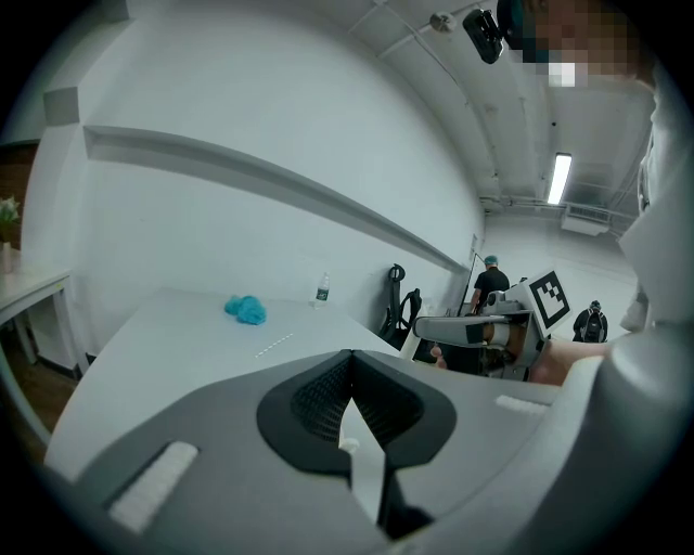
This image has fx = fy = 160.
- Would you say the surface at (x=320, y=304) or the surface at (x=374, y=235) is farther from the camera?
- The surface at (x=374, y=235).
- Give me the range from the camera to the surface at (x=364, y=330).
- About 81.8 cm.
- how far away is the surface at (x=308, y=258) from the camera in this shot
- About 111.7 cm.
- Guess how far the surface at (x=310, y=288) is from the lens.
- About 118.3 cm.
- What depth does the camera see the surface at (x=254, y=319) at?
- About 58.5 cm.
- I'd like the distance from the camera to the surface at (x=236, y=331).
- About 50.3 cm.
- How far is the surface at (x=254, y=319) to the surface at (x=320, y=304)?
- About 41.7 cm.
